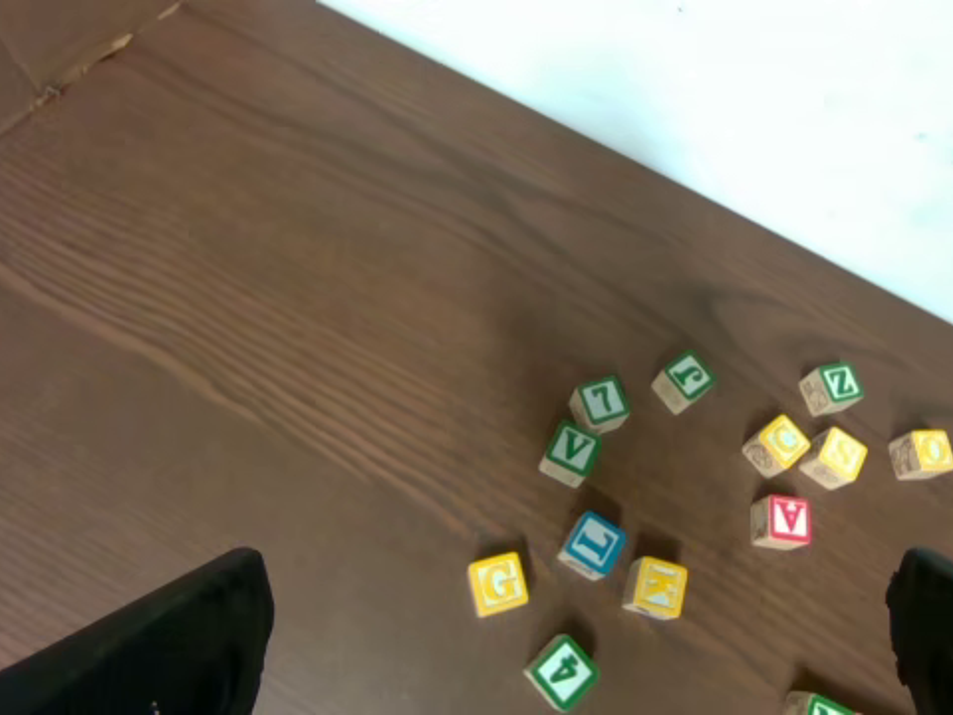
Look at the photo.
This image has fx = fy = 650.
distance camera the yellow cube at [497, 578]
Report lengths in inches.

15.0

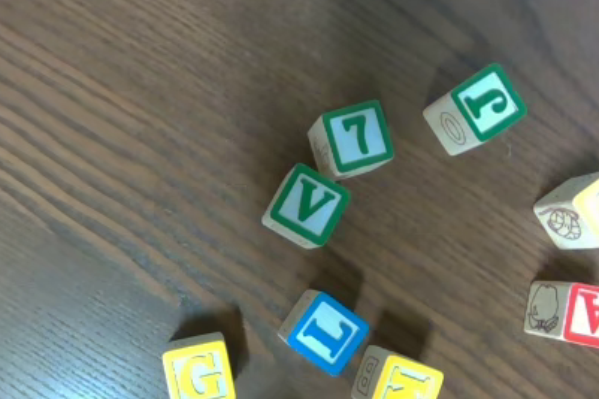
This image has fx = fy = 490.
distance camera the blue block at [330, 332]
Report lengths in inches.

9.0

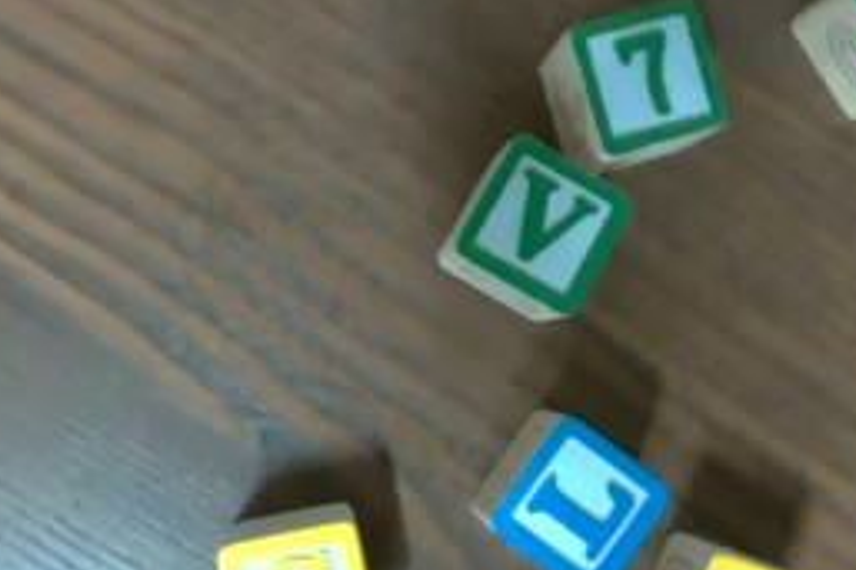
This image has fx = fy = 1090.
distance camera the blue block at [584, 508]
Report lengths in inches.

9.2

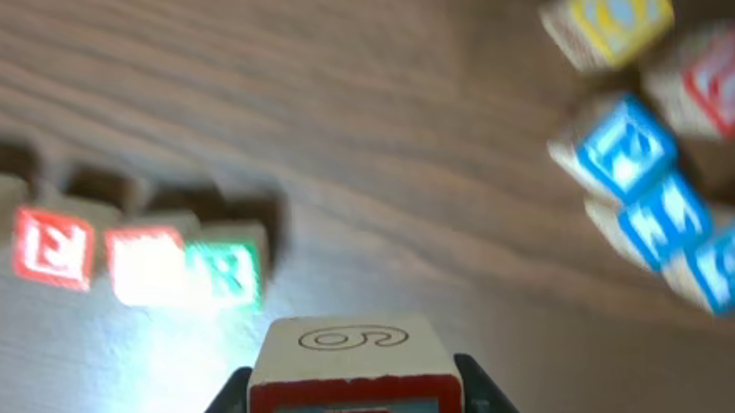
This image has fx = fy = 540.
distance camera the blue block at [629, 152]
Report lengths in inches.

8.3

